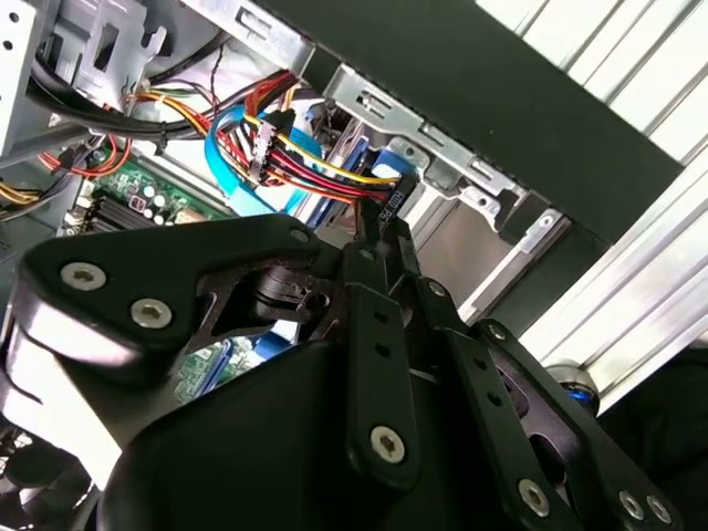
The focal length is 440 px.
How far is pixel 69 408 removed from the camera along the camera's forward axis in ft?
0.218

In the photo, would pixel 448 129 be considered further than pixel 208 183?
No

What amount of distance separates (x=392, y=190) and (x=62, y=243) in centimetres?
11.0

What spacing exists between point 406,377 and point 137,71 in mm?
262

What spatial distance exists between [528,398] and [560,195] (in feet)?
0.286

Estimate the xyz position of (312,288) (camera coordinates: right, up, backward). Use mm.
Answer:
(-10, -6, -111)

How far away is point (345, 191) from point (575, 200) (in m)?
0.085

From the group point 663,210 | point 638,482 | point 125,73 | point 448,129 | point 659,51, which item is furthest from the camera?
point 663,210

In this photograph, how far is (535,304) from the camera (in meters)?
0.181

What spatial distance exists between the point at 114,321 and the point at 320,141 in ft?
0.842

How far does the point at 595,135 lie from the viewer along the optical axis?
0.494 ft

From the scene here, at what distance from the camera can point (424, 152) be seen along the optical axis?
0.172 meters

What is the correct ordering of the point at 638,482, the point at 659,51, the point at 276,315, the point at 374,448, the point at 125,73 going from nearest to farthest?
the point at 374,448 → the point at 638,482 → the point at 276,315 → the point at 125,73 → the point at 659,51

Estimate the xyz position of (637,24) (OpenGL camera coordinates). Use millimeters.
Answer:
(189, 158, -287)

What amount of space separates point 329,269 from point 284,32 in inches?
3.33

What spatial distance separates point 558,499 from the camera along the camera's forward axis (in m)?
0.068

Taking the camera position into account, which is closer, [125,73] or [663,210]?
[125,73]

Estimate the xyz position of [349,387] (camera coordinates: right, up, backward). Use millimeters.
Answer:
(-1, -20, -71)

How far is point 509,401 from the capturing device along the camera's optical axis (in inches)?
3.41

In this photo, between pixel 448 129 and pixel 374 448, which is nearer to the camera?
pixel 374 448

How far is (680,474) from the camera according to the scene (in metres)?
0.611

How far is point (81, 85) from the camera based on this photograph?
0.261 m

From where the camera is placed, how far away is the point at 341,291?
10.4 cm
